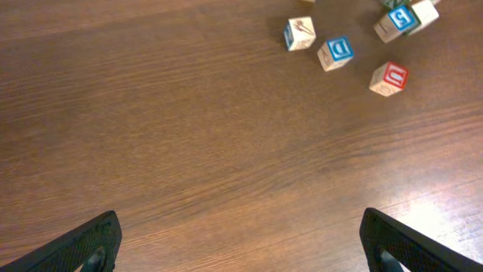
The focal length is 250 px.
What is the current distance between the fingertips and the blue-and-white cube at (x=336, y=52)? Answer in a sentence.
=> The blue-and-white cube at (x=336, y=52) is located 289 millimeters from the end effector's fingertips.
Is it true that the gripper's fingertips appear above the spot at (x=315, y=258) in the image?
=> Yes.
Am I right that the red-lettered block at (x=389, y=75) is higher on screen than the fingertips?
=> Yes.
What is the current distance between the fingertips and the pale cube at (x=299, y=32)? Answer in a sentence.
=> The pale cube at (x=299, y=32) is located 287 millimeters from the end effector's fingertips.
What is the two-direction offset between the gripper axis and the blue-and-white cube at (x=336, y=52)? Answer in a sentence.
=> The sideways and vertical offset from the gripper's axis to the blue-and-white cube at (x=336, y=52) is 121 millimeters right and 31 millimeters up.
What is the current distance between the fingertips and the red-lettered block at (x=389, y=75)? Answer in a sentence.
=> The red-lettered block at (x=389, y=75) is located 315 millimeters from the end effector's fingertips.
